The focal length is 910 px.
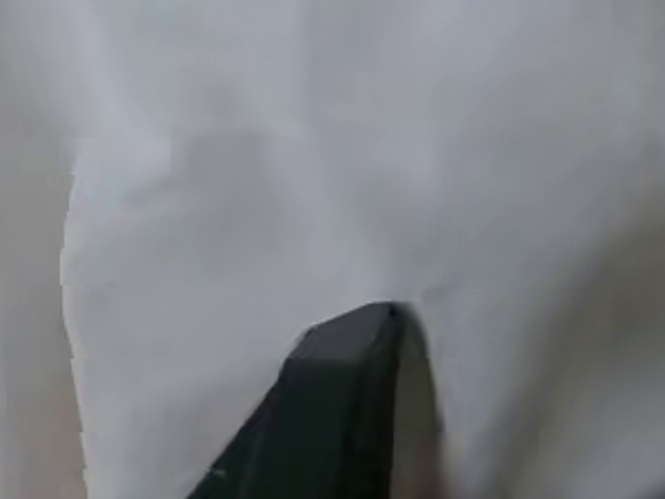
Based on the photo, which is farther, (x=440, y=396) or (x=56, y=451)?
(x=56, y=451)

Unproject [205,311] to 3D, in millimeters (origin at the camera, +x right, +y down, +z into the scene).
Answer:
(-13, 7, 102)

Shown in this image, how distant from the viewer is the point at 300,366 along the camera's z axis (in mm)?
77

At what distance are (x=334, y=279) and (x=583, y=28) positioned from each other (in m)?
0.036

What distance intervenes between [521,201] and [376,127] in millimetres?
18

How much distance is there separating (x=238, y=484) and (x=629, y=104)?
4.3cm

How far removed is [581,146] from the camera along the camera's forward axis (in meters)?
0.073

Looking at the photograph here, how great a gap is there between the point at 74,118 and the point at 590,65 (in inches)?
2.64

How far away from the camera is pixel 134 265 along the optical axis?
10.4cm

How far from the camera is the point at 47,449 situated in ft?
0.376

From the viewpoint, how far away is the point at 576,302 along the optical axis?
76 millimetres

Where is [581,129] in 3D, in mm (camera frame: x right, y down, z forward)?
(20, -10, 72)

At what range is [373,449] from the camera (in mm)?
74

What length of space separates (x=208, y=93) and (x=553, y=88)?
43mm

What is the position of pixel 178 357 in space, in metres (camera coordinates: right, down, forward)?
(-0.016, 0.012, 0.102)

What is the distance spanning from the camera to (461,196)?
8.0cm

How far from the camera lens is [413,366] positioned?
8.3 centimetres

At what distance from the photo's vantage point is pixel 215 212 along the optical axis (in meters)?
0.101

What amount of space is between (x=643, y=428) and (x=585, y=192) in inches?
0.82
